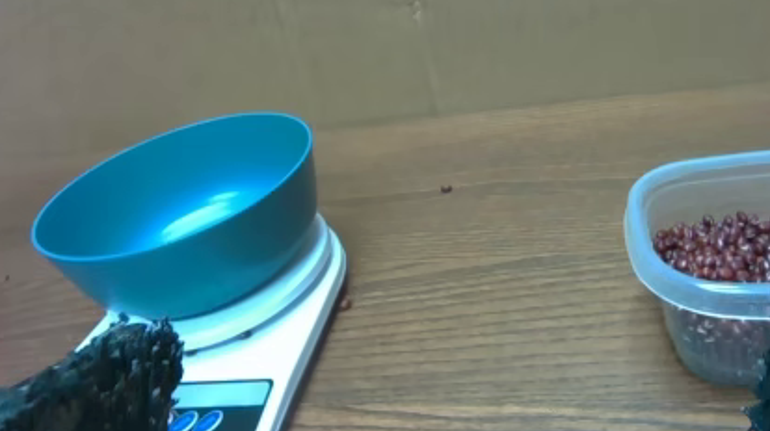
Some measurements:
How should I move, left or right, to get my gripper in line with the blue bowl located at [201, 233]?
left

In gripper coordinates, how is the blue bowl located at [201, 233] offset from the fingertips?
left: 14.2 cm, down: 10.2 cm, forward: 18.7 cm

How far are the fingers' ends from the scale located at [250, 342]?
29.1 cm

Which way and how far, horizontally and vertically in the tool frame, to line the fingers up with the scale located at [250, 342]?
left: 12.9 cm, down: 17.8 cm

